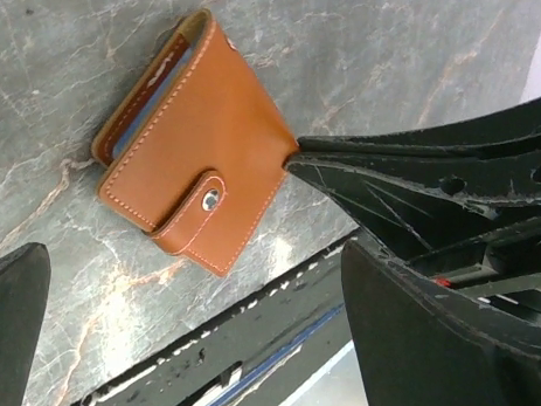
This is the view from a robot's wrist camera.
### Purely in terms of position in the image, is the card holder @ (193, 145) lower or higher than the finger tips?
higher

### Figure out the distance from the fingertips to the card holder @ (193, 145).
0.062 metres

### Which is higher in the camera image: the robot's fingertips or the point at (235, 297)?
the robot's fingertips

